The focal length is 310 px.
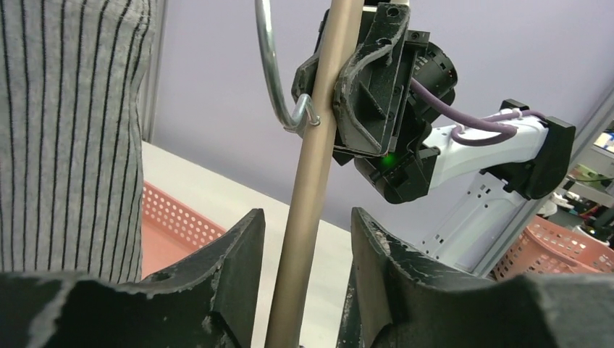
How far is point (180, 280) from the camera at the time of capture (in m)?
0.071

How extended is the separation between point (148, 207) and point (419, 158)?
1.701 feet

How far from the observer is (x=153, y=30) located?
0.142 meters

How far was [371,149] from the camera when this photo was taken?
0.195 meters

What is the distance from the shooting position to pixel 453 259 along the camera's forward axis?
50.3 cm

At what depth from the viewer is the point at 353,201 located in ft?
2.831

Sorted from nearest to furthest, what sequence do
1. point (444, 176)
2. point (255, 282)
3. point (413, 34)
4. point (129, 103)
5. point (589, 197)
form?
point (255, 282) → point (129, 103) → point (413, 34) → point (444, 176) → point (589, 197)

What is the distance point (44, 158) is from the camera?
14.7cm

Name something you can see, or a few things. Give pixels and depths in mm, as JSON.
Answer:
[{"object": "pinstriped cloth", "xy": [64, 137], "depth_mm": 145}]

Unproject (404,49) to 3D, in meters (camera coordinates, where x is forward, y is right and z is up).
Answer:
(0.225, 0.067, 0.090)

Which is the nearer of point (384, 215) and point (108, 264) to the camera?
point (108, 264)

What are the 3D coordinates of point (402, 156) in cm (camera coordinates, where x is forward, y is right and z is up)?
(31.3, 9.0, 1.8)

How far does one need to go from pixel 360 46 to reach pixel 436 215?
0.729 m

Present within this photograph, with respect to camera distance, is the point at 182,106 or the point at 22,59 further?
the point at 182,106

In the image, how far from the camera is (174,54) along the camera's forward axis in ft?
2.711

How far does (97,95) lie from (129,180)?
0.049 m

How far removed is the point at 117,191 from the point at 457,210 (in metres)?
0.472

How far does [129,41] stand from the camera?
0.136 m
